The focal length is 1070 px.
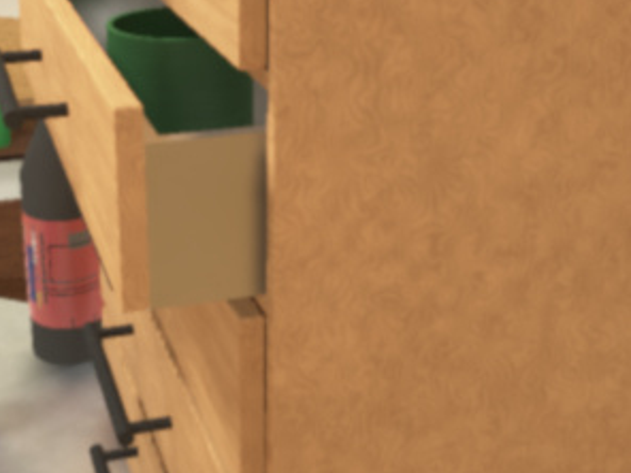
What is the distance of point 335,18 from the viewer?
16.59 inches

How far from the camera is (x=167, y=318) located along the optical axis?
0.64 meters

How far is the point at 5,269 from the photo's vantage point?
5.407 ft

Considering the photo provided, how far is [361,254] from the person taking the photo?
0.47 m

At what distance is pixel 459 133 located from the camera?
46.3 centimetres

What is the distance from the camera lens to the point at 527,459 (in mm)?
553

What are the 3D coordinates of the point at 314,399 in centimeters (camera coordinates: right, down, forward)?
(-0.1, 7.3, 49.3)

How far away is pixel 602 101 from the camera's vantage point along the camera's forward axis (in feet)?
1.58

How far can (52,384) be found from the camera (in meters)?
0.98

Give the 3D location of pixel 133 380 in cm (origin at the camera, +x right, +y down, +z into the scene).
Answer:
(-13.8, 10.9, 81.0)

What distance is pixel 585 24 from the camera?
463mm
